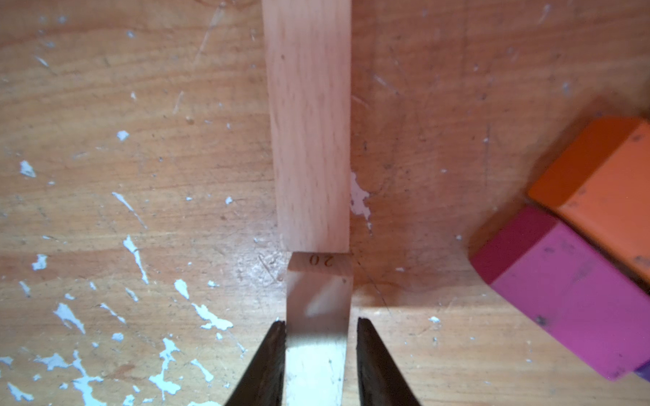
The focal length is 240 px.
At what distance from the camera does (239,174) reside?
3.77 inches

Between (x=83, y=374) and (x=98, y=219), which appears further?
(x=83, y=374)

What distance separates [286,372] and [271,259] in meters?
0.040

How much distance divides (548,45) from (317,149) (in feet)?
0.254

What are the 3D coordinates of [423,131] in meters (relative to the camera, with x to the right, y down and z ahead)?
(0.034, -0.023, 0.084)

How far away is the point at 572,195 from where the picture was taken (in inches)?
2.89

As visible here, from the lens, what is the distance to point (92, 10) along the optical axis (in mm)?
82

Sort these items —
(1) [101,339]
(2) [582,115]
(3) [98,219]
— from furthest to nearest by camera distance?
1. (1) [101,339]
2. (3) [98,219]
3. (2) [582,115]

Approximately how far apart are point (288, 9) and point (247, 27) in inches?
0.89

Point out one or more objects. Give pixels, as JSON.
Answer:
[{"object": "orange block", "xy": [622, 193]}]

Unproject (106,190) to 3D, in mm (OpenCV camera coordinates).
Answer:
(-94, -5, 103)

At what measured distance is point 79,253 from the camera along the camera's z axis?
4.51 inches

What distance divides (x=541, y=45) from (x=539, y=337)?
0.349ft

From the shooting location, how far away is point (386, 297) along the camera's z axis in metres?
0.106

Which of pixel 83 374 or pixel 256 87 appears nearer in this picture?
pixel 256 87

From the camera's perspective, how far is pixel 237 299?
11.4 cm

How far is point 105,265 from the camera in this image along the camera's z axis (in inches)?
4.53

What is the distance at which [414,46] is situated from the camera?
0.252ft
